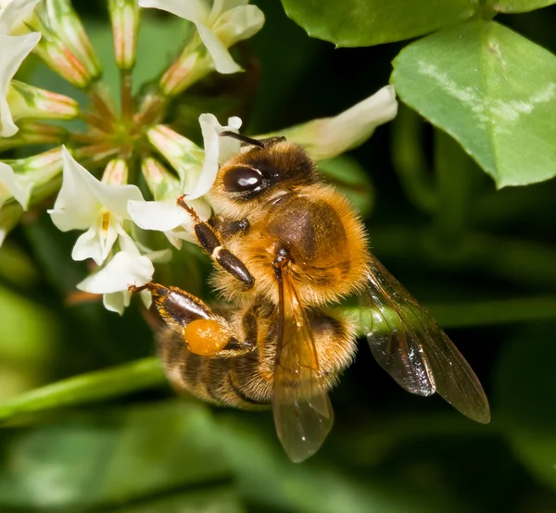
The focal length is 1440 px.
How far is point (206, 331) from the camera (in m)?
0.058
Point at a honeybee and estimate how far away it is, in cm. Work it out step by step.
Pixel: (292, 304)
Edges: (183, 198), (478, 420)
Size in the image = sqrt((478 - 183)^2 + (420 - 198)^2) = 369 px
Actual size: about 1.5 cm
Depth = focal length * actual size / size in the image = 1440 * 1.5 / 369 = 5.9 cm
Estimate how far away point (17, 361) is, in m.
0.075
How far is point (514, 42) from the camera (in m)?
0.059
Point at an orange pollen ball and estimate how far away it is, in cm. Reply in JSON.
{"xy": [206, 337], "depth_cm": 5.8}
